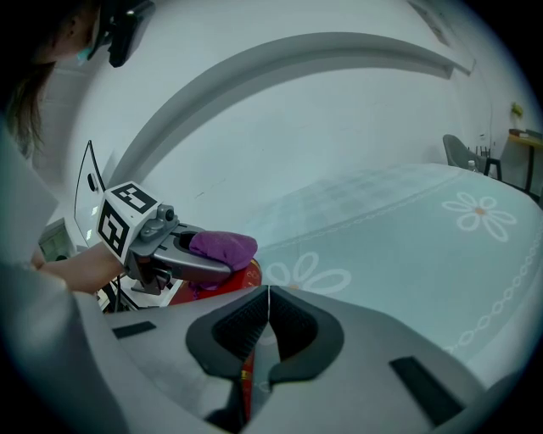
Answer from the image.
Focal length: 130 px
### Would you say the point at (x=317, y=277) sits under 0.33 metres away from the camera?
Yes

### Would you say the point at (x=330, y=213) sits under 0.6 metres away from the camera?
Yes

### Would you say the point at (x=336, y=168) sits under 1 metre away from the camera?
Yes

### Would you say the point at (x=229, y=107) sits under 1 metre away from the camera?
Yes

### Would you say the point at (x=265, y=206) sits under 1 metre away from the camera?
Yes

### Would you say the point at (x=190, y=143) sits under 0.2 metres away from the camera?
No

